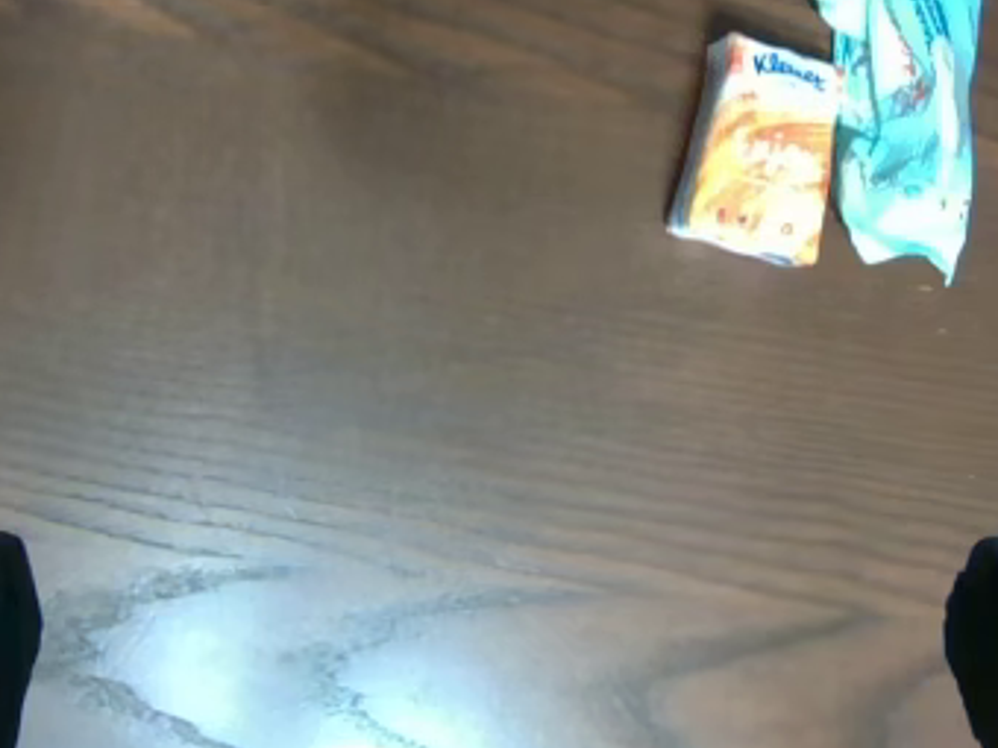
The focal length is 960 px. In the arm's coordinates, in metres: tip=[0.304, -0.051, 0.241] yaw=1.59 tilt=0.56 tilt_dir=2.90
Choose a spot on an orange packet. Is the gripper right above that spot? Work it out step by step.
Orange packet: at (755, 180)
Going straight down, the gripper lands at: (376, 405)
Offset right in the picture ≈ 0.129 m
Offset up in the picture ≈ 0.081 m
Picture right, in the arm's axes = (cos(yaw), sin(yaw)) = (cos(1.59), sin(1.59)) = (-0.019, 1.000)
Picture up, in the arm's axes = (-sin(yaw), cos(yaw)) = (-1.000, -0.019)
Move = offset right × picture right + offset up × picture up = 0.129 × (-0.019, 1.000) + 0.081 × (-1.000, -0.019) = (-0.083, 0.127) m
Goal = tip + move = (0.304, -0.051) + (-0.083, 0.127) = (0.221, 0.076) m
Distance to move = √((-0.083)² + 0.127²) = 0.152 m
Lined up (within 0.02 m)? 0.152 ≥ 0.02, so no
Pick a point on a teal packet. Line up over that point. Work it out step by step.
Teal packet: at (899, 4)
Going straight down, the gripper lands at: (376, 405)
Offset right in the picture ≈ 0.180 m
Offset up in the picture ≈ 0.145 m
Picture right, in the arm's axes = (cos(yaw), sin(yaw)) = (cos(1.59), sin(1.59)) = (-0.019, 1.000)
Picture up, in the arm's axes = (-sin(yaw), cos(yaw)) = (-1.000, -0.019)
Move = offset right × picture right + offset up × picture up = 0.180 × (-0.019, 1.000) + 0.145 × (-1.000, -0.019) = (-0.148, 0.177) m
Goal = tip + move = (0.304, -0.051) + (-0.148, 0.177) = (0.156, 0.126) m
Distance to move = √((-0.148)² + 0.177²) = 0.231 m
Lined up before the move (within 0.02 m)? 0.231 ≥ 0.02, so no
